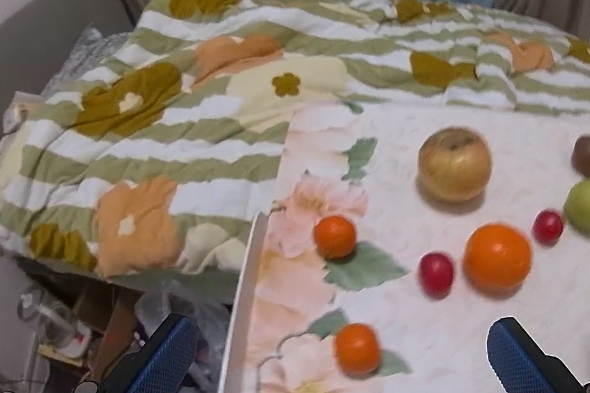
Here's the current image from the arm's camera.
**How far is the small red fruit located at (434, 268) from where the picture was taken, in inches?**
The distance from the camera to the small red fruit located at (434, 268) is 10.4 inches.

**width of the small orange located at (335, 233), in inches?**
Side to side, the width of the small orange located at (335, 233) is about 1.4 inches.

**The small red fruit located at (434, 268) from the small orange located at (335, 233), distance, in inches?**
The real-world distance between the small red fruit located at (434, 268) and the small orange located at (335, 233) is approximately 3.3 inches.

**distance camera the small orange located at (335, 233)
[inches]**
In camera coordinates, the small orange located at (335, 233) has a depth of 11.0 inches.

